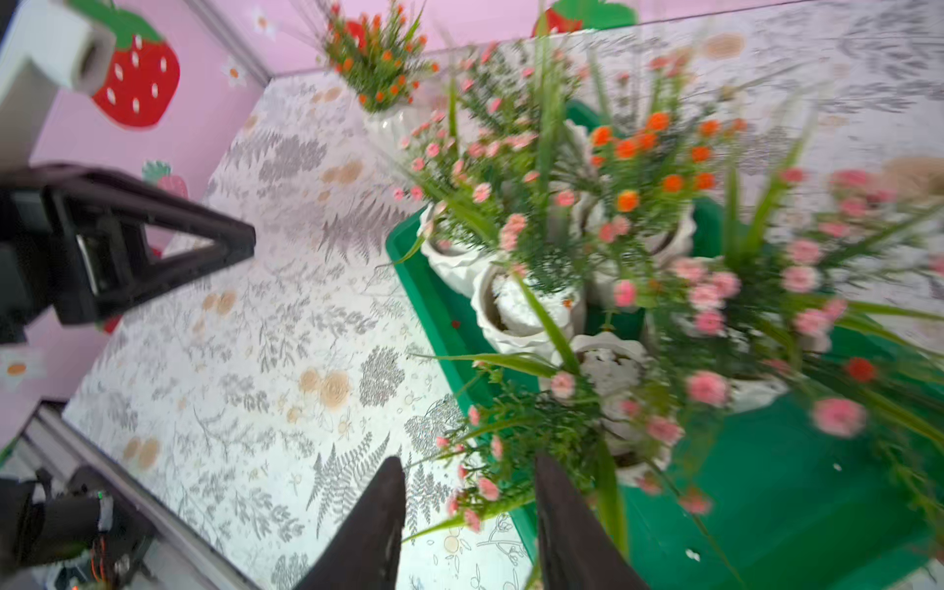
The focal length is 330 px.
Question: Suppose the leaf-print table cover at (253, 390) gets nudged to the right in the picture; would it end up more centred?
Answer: Yes

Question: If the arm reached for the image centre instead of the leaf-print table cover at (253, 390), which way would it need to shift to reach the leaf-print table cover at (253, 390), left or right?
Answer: Left

